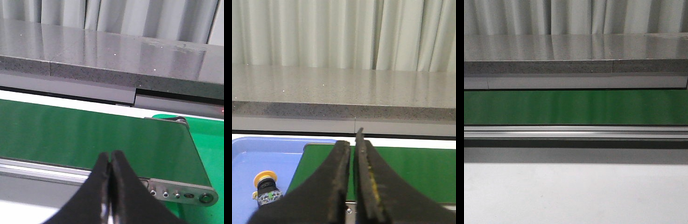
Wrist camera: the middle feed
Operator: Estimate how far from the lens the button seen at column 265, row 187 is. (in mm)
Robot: 391mm
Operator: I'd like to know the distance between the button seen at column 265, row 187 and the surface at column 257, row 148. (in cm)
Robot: 18.1cm
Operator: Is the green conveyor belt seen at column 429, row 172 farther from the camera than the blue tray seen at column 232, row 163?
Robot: no
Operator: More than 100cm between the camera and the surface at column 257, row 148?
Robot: no
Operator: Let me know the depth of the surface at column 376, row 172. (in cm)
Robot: 8.3cm
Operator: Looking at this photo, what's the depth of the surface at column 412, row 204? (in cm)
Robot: 6.2cm
